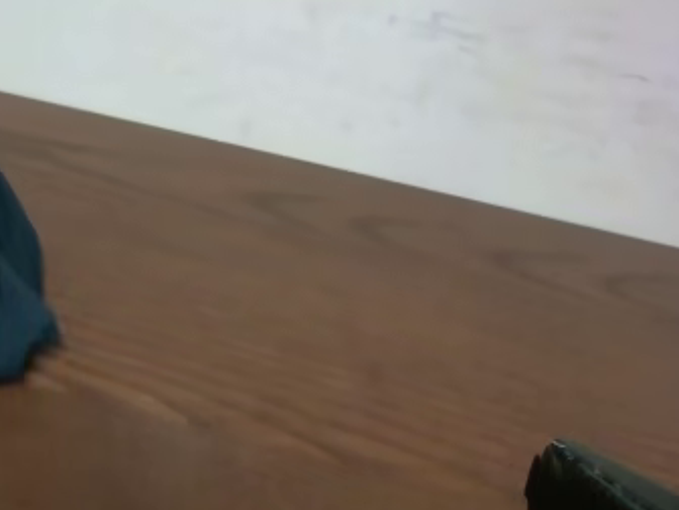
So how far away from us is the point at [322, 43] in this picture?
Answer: 56.1 cm.
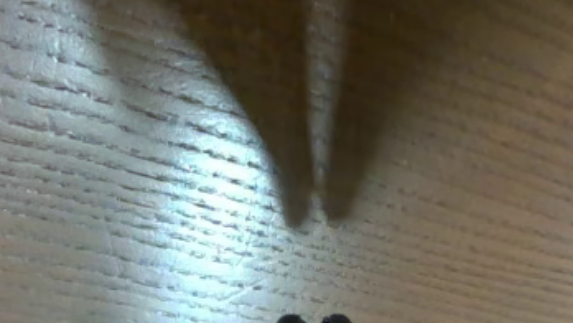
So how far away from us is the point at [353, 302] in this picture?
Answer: 11.9 cm.
